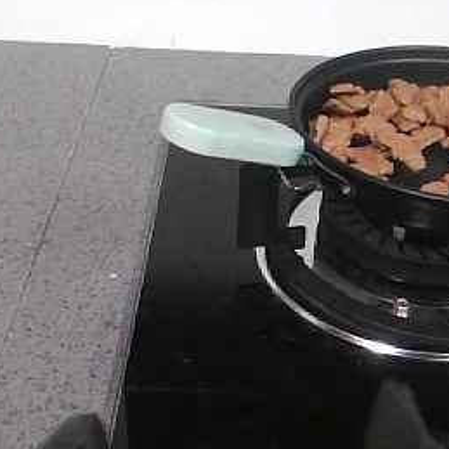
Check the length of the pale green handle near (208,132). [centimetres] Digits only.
6.1
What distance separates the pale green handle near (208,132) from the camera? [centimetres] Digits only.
32.3
